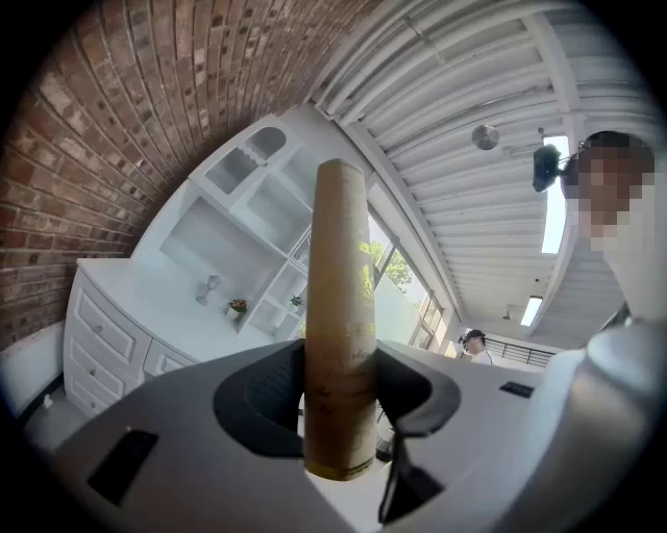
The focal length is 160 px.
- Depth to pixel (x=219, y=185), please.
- approx. 66.5 centimetres
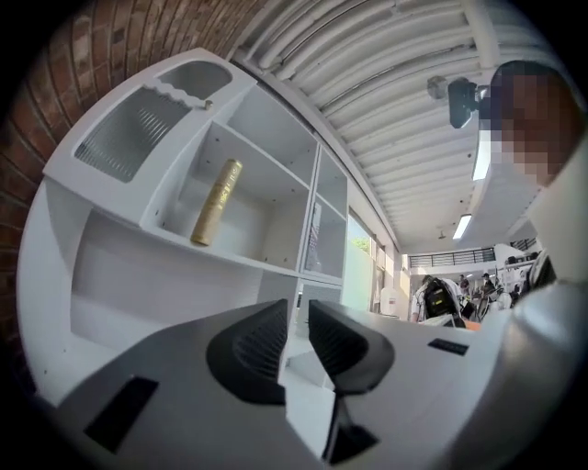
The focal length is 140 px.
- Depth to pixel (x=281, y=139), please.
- approx. 62.8 centimetres
